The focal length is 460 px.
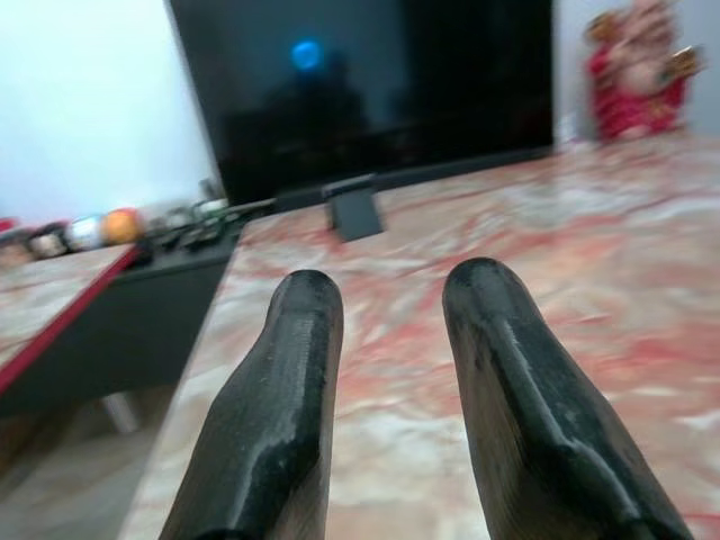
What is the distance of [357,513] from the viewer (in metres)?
0.24

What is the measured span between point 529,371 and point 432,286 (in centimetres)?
40.2

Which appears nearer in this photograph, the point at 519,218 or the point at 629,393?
the point at 629,393

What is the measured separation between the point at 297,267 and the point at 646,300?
0.38 m

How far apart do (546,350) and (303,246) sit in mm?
595

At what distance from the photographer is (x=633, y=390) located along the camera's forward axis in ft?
0.94

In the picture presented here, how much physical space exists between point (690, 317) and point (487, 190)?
446mm

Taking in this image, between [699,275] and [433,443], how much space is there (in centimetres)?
29.5

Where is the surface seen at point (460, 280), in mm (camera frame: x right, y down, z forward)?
(21, 3, 100)

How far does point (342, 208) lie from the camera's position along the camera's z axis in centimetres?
65.0

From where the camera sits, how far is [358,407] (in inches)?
12.40

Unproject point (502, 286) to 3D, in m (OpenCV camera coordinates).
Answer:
(0.028, 0.004, 0.091)

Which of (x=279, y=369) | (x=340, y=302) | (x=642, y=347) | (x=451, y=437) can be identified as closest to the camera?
(x=279, y=369)

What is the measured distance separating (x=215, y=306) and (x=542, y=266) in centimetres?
35.5

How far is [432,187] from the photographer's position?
2.725ft

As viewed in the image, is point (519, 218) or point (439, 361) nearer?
point (439, 361)

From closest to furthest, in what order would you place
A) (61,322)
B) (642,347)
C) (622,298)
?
(642,347) < (622,298) < (61,322)

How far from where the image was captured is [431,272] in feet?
1.62

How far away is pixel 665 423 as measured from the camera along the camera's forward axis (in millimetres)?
258

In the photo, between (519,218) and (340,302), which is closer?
(340,302)

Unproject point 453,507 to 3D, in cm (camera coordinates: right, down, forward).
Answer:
(4.6, 12.3, 23.3)

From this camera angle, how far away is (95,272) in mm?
723

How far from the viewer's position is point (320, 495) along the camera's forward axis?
0.214 ft
